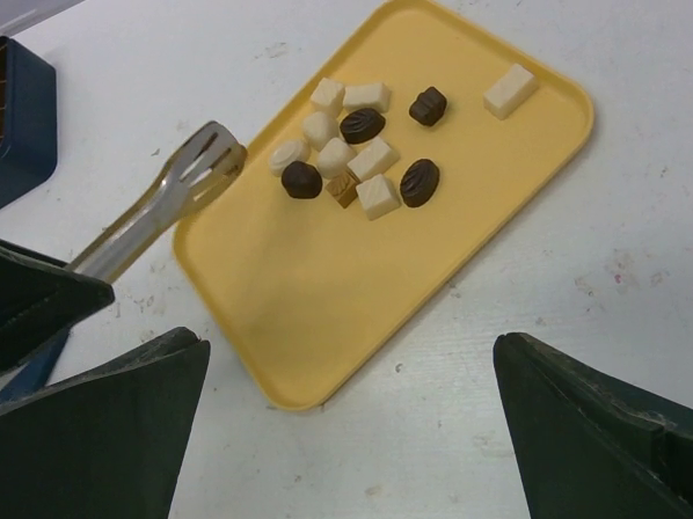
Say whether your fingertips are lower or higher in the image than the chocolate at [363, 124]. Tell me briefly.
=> In the image, the fingertips appear lower than the chocolate at [363, 124].
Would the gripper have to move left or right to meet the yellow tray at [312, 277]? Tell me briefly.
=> The yellow tray at [312, 277]? left.
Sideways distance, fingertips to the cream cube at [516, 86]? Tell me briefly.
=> Something like 0.114 m right.
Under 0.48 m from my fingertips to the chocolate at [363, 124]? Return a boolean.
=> true
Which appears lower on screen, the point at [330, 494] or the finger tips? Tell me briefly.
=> The point at [330, 494] is lower in the picture.
